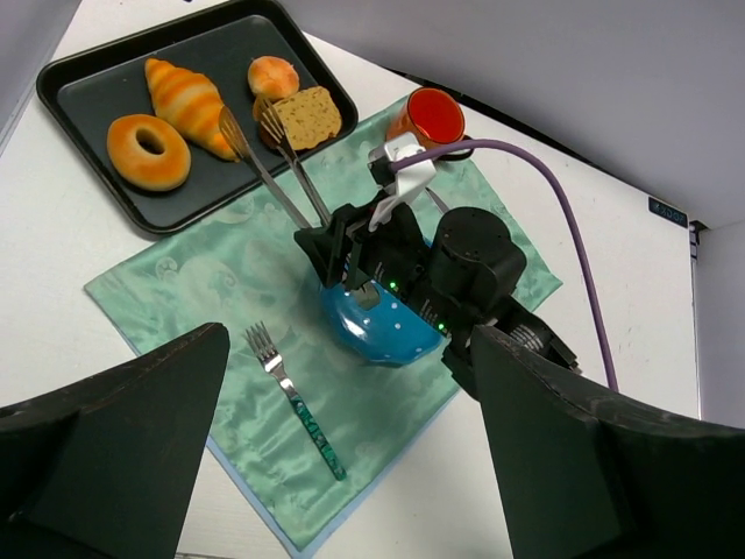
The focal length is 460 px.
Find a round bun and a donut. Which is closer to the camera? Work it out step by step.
Round bun: pixel (271, 77), depth ≈ 59.8 cm
Donut: pixel (148, 151), depth ≈ 53.3 cm
Depths: 53.3 < 59.8
Answer: donut
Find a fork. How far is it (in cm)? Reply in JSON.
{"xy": [307, 422], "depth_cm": 53.8}
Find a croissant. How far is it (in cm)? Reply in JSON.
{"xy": [186, 103], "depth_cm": 53.7}
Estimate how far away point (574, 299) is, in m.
0.75
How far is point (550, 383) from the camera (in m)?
0.10
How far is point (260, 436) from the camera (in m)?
0.52
